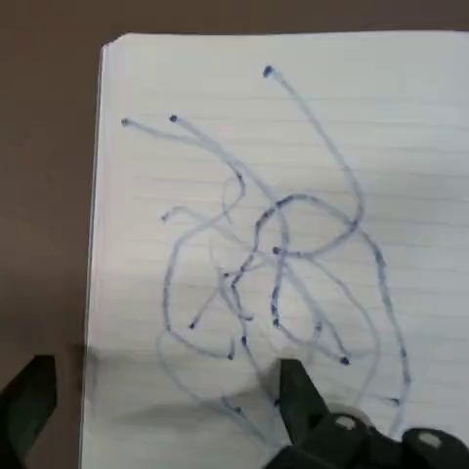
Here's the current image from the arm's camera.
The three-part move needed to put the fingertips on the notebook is 0.047 m right, 0.072 m up and 0.009 m back.
